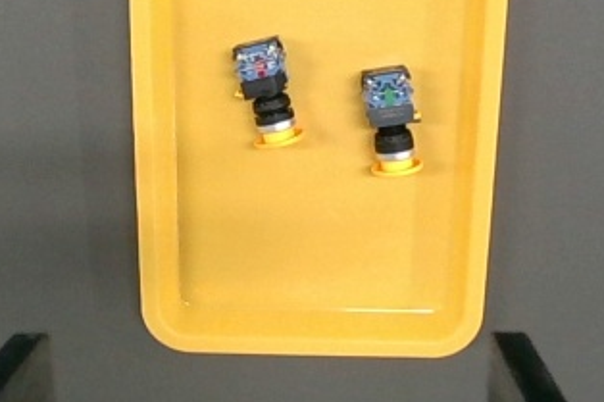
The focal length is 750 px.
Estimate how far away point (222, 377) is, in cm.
62.1
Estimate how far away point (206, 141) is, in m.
0.572
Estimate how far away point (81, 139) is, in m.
0.577
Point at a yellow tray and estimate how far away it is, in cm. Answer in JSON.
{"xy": [272, 249], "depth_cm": 59.2}
